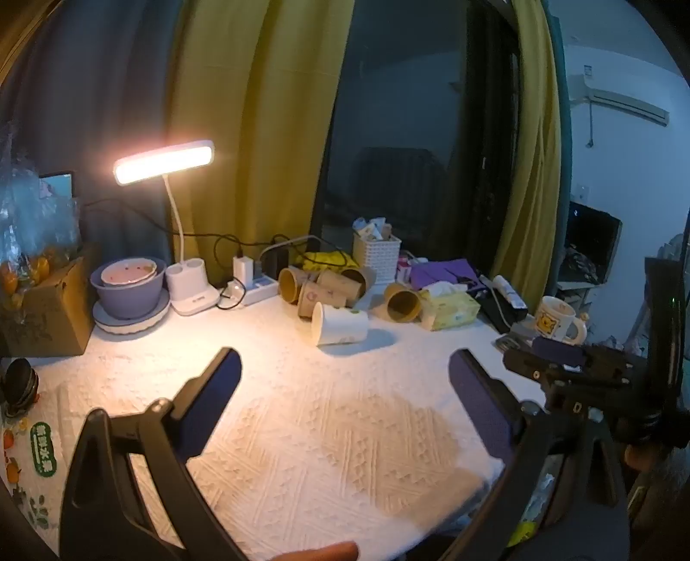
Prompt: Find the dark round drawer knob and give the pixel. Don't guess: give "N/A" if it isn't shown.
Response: N/A

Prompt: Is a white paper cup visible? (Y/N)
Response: Y

